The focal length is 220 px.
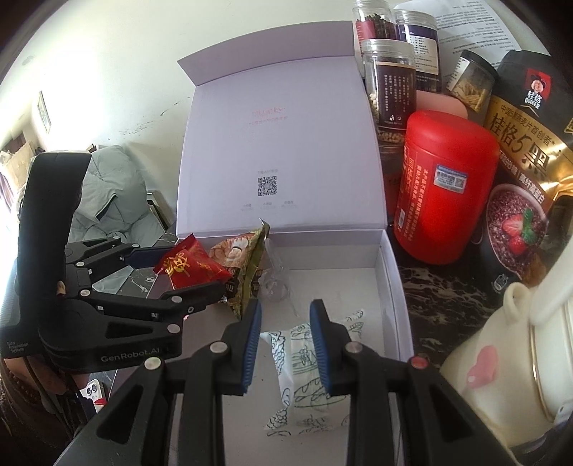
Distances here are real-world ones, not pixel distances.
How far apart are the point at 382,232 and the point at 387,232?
83 mm

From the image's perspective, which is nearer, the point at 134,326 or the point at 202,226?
the point at 134,326

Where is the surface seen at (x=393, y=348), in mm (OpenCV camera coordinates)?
(83, 76, 139)

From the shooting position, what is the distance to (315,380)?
0.115 metres

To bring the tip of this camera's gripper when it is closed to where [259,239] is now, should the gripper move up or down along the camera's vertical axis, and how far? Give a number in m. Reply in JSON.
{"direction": "up", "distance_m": 0.044}

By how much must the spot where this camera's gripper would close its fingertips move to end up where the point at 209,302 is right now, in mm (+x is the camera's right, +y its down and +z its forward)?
(-56, 3, 23)

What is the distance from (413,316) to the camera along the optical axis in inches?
7.12

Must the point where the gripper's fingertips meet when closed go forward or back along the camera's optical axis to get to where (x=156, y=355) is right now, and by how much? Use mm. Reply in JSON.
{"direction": "back", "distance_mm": 38}

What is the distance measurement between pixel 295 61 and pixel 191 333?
0.346 metres

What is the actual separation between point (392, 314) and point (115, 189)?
81.0 cm

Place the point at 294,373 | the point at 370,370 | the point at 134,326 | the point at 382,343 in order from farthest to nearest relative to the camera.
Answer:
the point at 382,343 → the point at 294,373 → the point at 134,326 → the point at 370,370

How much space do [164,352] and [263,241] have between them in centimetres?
11.8

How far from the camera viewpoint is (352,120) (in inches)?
7.41

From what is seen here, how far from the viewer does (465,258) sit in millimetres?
201

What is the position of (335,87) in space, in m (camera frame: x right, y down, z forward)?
(0.057, -0.179, 0.192)

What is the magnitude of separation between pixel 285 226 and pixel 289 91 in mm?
157

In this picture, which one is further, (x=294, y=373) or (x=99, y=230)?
(x=99, y=230)

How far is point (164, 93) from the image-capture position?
411 mm

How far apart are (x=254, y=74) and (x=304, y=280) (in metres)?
0.265

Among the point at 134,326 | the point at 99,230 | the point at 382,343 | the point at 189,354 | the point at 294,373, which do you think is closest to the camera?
the point at 134,326

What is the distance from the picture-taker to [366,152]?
0.186 m

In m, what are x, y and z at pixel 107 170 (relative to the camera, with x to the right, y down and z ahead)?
(-0.634, -0.278, 0.562)

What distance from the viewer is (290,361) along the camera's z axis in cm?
12.8

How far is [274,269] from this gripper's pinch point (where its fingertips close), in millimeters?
77

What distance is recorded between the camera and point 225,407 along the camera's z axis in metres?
0.149

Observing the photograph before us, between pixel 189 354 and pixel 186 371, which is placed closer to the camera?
pixel 186 371

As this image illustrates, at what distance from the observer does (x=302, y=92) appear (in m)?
0.201
